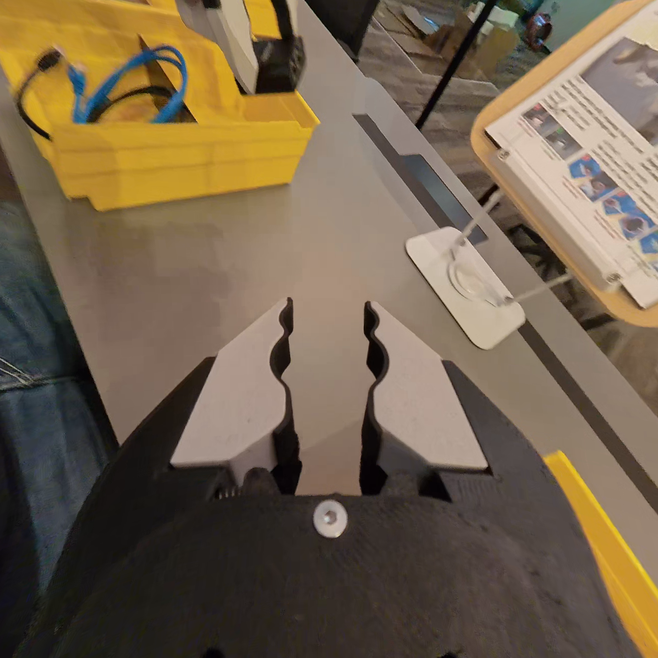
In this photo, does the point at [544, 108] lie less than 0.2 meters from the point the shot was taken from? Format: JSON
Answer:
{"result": false}
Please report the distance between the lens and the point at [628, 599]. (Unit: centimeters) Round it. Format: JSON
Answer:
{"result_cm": 25}
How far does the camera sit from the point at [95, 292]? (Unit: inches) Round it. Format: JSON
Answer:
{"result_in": 11}
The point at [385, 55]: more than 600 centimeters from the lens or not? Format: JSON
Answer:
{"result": false}
